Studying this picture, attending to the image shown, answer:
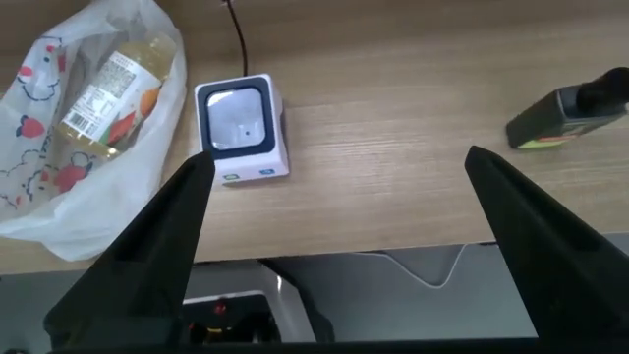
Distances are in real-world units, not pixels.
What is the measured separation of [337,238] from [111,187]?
265 mm

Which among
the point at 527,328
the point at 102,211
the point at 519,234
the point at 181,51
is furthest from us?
the point at 527,328

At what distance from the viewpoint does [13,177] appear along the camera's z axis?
37.6cm

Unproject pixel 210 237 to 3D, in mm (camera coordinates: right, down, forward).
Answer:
(-132, 80, 405)

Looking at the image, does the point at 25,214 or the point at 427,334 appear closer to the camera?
the point at 25,214

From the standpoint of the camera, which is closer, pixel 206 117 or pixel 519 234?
pixel 519 234

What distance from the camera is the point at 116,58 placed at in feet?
1.31

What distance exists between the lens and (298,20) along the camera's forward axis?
463 millimetres

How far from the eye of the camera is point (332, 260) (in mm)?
1116

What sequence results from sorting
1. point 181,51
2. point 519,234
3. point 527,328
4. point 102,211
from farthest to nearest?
1. point 527,328
2. point 181,51
3. point 102,211
4. point 519,234

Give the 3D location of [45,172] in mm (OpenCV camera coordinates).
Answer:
(-352, -2, 414)

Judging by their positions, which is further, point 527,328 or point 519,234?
point 527,328

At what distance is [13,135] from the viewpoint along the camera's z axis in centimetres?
38.9

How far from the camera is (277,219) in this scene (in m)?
0.40

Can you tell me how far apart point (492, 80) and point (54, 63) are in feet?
1.93

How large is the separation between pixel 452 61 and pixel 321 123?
196 mm

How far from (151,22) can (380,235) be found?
1.354ft

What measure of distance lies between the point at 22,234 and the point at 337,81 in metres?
0.41

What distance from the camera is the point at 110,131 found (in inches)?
15.67

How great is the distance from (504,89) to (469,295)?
2.849ft

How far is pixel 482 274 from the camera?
3.527 feet

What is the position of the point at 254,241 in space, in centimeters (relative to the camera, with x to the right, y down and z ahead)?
(-7.6, 8.3, 39.9)

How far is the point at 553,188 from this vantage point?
1.277 ft
